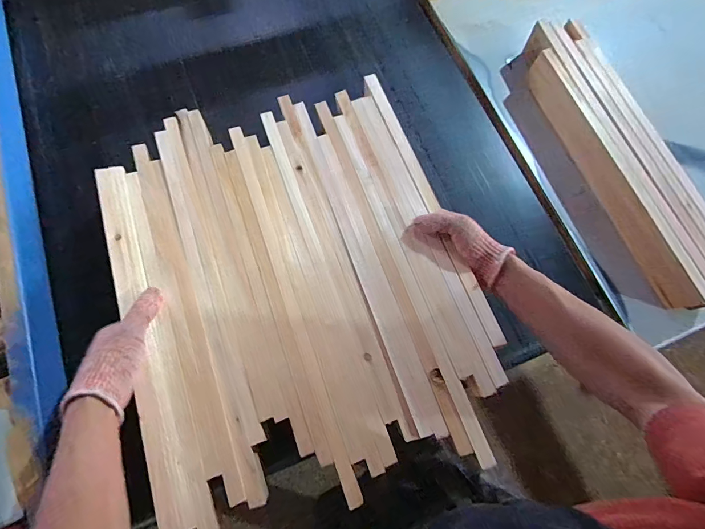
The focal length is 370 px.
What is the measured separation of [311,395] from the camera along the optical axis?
47.6cm

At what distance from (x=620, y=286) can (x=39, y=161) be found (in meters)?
1.029

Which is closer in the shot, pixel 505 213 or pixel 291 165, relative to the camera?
pixel 291 165

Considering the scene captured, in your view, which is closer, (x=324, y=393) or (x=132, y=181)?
(x=324, y=393)

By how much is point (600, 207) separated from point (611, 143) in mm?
109

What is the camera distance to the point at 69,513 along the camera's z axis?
315mm

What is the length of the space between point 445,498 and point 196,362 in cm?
38.0

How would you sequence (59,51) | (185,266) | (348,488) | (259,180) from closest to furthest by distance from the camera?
1. (348,488)
2. (185,266)
3. (259,180)
4. (59,51)

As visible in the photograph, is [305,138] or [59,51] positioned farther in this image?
[59,51]

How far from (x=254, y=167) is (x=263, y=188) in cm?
4.1

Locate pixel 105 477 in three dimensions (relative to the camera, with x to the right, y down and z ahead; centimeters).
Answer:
(-23.7, 20.4, 35.5)

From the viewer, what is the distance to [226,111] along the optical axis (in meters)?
0.637

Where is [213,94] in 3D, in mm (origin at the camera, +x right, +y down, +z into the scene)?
(-251, -308, 670)

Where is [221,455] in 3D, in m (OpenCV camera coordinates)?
(-0.156, 0.227, 0.441)

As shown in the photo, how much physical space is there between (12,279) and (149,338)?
0.713ft

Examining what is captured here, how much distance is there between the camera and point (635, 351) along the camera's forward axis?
16.10 inches

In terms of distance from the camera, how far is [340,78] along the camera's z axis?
713 millimetres

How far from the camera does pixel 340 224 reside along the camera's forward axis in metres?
0.545

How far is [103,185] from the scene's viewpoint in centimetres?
53.5

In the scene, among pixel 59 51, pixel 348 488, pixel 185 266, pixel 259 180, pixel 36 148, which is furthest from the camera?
pixel 59 51

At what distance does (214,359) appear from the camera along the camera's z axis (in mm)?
477

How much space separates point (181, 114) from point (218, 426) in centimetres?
47.0

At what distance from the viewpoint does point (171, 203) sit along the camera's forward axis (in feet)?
1.781
